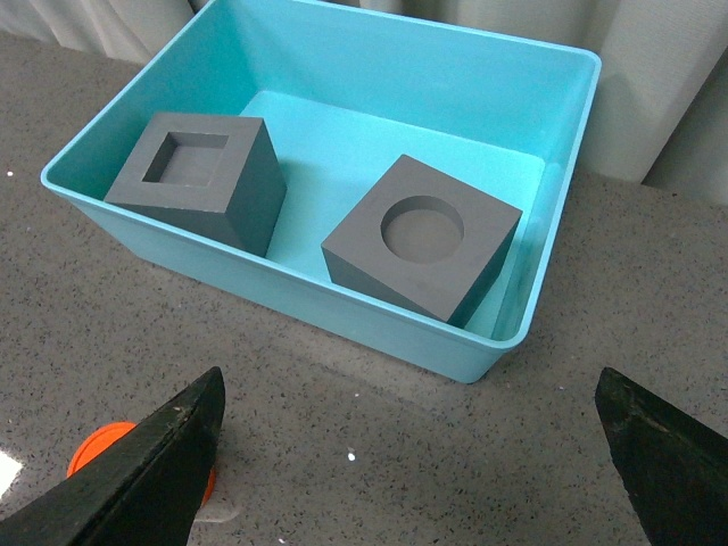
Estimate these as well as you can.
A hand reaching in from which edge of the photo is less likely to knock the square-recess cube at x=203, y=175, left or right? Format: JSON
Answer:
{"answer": "right"}
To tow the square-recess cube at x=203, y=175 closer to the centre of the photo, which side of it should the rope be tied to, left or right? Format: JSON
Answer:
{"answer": "right"}
